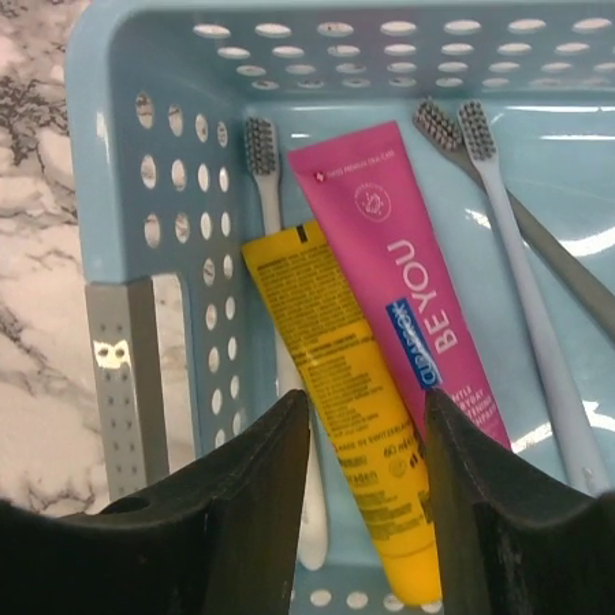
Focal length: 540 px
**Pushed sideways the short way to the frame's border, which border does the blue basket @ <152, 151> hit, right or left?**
left

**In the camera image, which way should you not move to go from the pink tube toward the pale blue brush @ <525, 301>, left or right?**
left

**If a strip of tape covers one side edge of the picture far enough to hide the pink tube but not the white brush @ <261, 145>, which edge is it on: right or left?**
right

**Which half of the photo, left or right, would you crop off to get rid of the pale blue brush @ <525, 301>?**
right

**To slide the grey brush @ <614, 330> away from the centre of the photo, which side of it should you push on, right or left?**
left

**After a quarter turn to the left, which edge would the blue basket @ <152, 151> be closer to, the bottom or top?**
bottom

